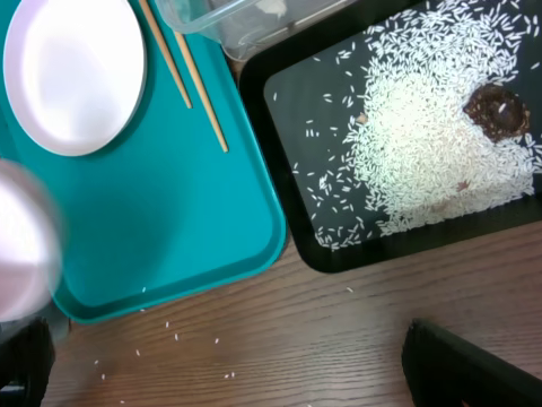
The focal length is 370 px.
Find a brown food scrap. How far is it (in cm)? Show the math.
Position in the image: (504, 120)
Opposite edges: (476, 90), (521, 135)
Size in pixels = √((521 − 476)² + (135 − 90)²) = 64 px
Actual size ≈ 4.5 cm
Depth = focal length × actual size / size in pixels = 370 × 4.5 / 64 = 26.0 cm
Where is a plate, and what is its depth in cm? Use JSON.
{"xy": [75, 52], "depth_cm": 39.1}
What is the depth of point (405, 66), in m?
0.285
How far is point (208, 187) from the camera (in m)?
0.362
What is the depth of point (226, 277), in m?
0.359
